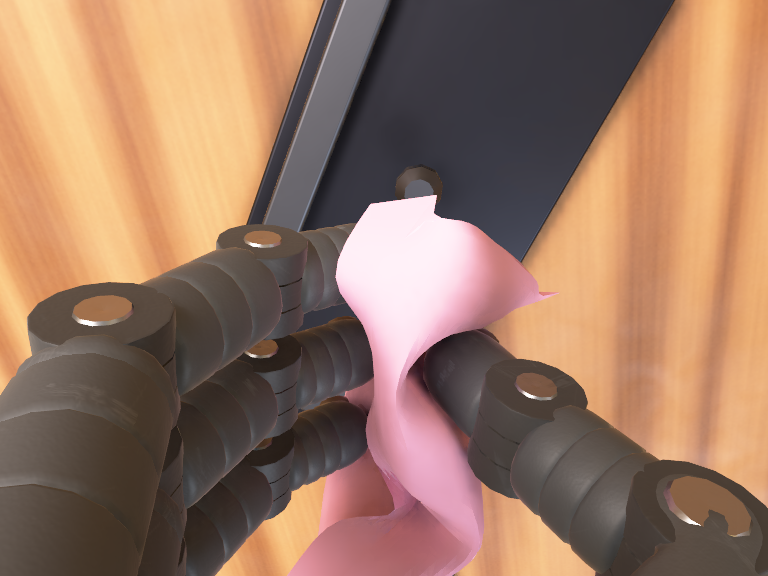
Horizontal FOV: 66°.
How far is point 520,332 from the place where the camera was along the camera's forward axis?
1.018 ft

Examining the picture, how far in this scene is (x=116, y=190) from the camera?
285mm

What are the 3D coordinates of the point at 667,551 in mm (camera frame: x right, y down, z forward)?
(38, 36, 79)

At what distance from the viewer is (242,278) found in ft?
0.305

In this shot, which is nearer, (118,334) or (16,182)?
(118,334)

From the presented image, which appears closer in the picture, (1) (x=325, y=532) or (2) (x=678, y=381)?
(1) (x=325, y=532)

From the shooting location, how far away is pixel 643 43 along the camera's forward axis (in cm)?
24.0

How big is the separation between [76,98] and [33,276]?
0.327ft

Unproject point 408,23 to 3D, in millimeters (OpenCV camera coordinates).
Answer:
(10, -108, 241)

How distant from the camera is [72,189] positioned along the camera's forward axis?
0.936ft

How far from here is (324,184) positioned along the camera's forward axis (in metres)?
0.271

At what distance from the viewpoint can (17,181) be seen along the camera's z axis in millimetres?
285

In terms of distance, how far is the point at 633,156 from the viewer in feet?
0.880

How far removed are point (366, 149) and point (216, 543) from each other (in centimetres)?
19.2

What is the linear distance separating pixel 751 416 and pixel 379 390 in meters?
0.305

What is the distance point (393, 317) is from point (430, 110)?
17.5 cm

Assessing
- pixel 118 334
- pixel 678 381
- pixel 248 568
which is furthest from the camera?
pixel 248 568

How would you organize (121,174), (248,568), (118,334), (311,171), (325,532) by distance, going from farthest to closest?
1. (248,568)
2. (121,174)
3. (311,171)
4. (325,532)
5. (118,334)

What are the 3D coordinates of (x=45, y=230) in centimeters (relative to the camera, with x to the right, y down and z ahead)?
(-17.0, -2.9, 29.5)

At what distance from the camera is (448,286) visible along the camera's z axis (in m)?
0.101

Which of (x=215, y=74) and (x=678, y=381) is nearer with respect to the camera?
(x=215, y=74)

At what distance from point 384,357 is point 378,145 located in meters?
0.176

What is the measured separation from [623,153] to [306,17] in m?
0.153
